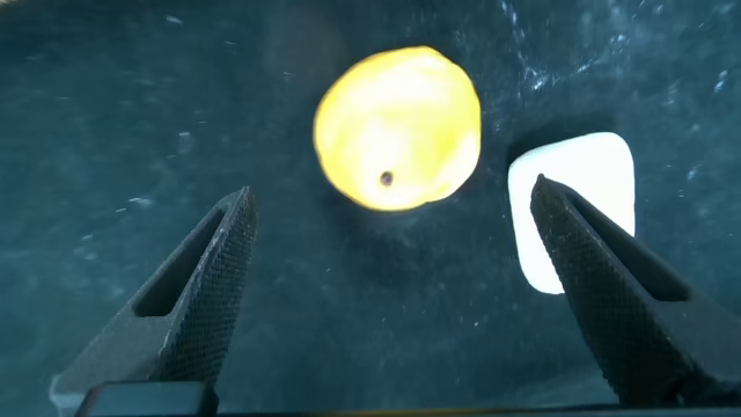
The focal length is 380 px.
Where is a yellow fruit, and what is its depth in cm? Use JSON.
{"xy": [397, 119], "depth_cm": 12.3}
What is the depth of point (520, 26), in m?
0.180
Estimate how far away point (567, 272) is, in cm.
9.9
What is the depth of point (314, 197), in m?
0.201
